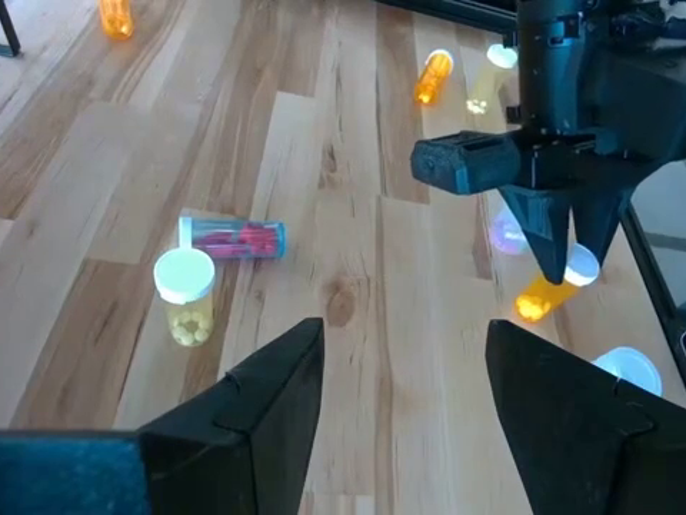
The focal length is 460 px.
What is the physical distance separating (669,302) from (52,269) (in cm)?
43.8

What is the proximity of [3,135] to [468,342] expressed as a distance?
0.339 metres

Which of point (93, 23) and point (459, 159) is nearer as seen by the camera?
point (459, 159)

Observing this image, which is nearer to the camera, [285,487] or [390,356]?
[285,487]

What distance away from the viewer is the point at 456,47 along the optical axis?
1.703 feet

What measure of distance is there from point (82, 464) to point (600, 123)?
0.848 ft

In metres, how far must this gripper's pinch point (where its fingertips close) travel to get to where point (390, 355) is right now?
0.182

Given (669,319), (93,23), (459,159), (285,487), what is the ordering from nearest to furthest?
(285,487)
(459,159)
(669,319)
(93,23)

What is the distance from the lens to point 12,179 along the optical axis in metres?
0.303

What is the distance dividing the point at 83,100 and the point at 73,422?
23.9 centimetres

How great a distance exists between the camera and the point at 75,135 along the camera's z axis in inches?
13.14

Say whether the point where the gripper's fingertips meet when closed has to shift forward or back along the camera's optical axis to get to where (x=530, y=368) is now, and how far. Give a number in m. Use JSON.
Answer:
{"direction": "back", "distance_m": 0.027}

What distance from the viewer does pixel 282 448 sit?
0.229 ft

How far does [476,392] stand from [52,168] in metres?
0.310

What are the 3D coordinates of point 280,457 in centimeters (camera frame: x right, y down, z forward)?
(-0.9, 3.0, 7.0)

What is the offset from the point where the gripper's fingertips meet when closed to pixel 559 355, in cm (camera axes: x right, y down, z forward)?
(2.3, -0.2, -2.5)

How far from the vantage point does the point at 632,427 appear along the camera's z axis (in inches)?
2.29

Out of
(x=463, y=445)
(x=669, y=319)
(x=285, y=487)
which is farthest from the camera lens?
(x=669, y=319)

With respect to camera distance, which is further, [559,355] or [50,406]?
[50,406]

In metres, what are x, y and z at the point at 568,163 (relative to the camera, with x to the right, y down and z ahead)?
(0.117, -0.048, 0.232)

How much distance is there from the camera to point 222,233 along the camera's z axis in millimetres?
287

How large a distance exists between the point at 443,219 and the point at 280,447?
0.310 metres

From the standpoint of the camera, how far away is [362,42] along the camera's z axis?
48.4 cm

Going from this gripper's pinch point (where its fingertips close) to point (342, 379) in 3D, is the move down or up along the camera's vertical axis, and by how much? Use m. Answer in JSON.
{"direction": "down", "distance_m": 0.051}

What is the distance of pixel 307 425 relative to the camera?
87mm

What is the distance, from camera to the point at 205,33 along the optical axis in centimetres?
43.3

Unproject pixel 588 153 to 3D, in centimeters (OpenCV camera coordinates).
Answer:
(12.6, -5.3, 23.0)
